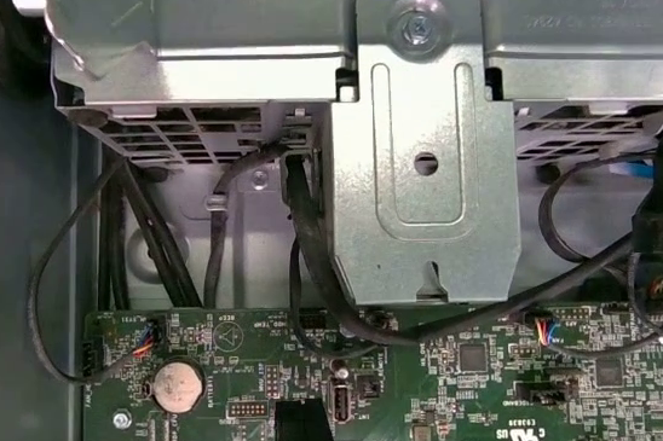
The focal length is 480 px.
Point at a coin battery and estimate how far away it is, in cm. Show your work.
Pixel: (179, 386)
Opposite edges: (162, 408), (192, 364)
Apparent span = sqrt((192 - 162)^2 + (408 - 364)^2) = 53 px
Real span: about 2.1 cm
Distance = focal length * real span / apparent span = 480 * 2.1 / 53 = 19.0 cm
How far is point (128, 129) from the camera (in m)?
0.15
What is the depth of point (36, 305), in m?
0.16
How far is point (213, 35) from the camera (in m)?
0.12
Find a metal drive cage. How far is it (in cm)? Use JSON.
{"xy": [410, 131], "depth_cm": 12.4}
